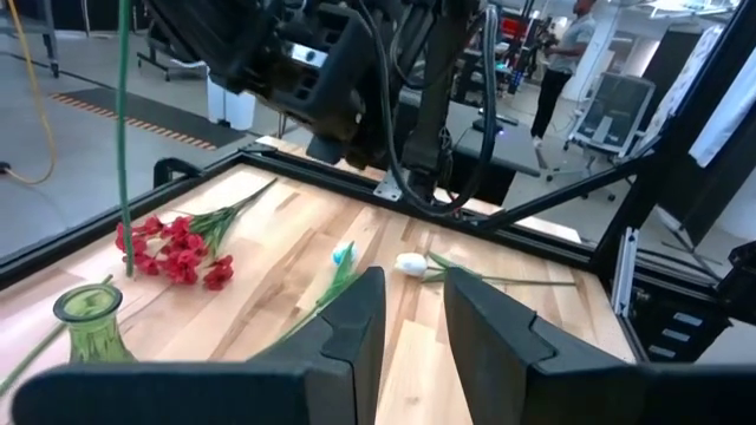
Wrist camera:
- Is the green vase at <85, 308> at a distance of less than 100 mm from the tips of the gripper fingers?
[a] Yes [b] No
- b
